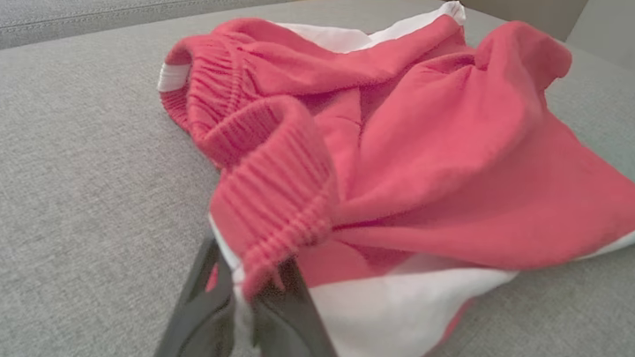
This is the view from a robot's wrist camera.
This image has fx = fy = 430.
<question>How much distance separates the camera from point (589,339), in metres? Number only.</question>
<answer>0.17</answer>
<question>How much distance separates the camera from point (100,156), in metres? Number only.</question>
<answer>0.19</answer>
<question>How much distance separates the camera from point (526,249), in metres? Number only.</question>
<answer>0.18</answer>
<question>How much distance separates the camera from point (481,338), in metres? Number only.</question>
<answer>0.16</answer>
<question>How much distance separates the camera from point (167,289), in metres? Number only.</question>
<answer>0.14</answer>
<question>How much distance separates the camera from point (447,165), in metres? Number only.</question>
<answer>0.17</answer>
